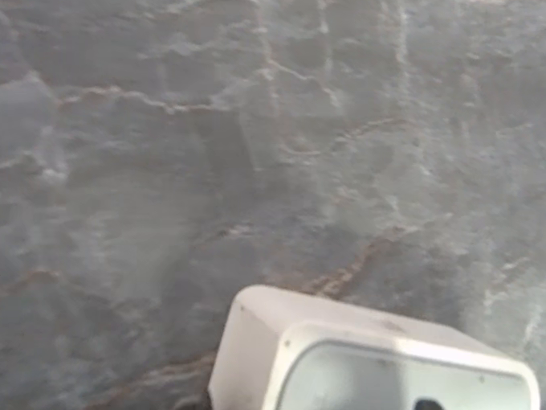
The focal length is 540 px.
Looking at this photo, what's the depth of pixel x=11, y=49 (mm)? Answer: It's 90 mm away.
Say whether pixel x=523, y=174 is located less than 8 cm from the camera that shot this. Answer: nope
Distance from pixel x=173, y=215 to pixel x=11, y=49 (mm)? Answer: I'd say 39 mm.
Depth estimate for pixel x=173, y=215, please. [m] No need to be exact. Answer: About 0.11 m from the camera.
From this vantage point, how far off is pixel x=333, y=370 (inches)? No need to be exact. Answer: Depth: 4 in.
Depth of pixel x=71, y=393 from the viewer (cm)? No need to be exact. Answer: 10 cm from the camera.
